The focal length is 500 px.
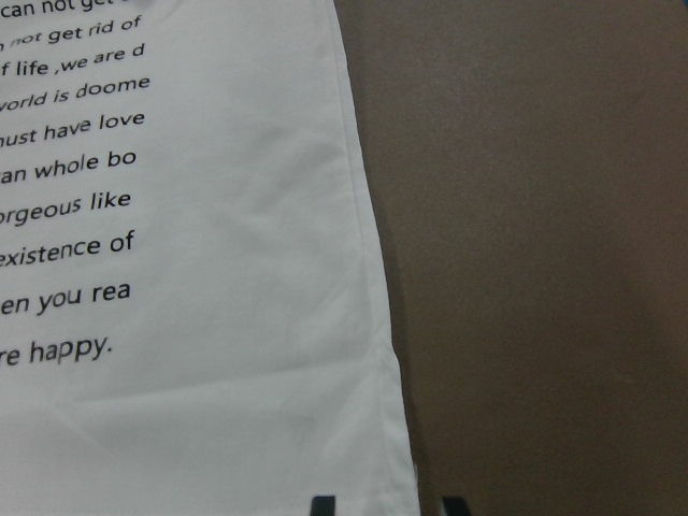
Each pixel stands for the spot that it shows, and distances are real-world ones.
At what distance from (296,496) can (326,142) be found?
0.473 ft

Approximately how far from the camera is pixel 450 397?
0.588 feet

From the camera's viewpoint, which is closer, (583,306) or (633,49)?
(583,306)

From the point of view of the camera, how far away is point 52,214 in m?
0.227

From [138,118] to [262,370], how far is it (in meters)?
0.142

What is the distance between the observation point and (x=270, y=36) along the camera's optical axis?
25.4 cm

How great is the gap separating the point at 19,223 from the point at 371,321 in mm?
169

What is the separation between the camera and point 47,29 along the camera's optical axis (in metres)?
0.275

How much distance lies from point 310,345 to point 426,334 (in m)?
0.044

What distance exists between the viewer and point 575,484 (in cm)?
16.4

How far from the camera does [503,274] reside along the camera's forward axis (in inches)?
7.66

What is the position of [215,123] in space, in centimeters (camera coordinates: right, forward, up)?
(-6.2, 23.6, 6.3)

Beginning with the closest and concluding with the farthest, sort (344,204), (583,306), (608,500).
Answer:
1. (608,500)
2. (583,306)
3. (344,204)

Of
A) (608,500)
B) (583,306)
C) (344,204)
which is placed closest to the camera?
(608,500)

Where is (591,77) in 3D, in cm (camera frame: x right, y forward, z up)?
(11.2, 22.5, 8.1)

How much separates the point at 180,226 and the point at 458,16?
17.0cm

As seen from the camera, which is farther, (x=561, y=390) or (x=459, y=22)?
(x=459, y=22)

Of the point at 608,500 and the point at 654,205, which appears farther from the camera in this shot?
the point at 654,205

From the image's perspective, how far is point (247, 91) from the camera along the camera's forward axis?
0.241 meters

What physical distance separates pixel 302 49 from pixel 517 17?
107mm

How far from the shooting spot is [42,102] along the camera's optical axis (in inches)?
10.04

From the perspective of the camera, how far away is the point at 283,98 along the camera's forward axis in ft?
0.777

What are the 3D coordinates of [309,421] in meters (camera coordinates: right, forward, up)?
(-0.013, 0.177, -0.059)
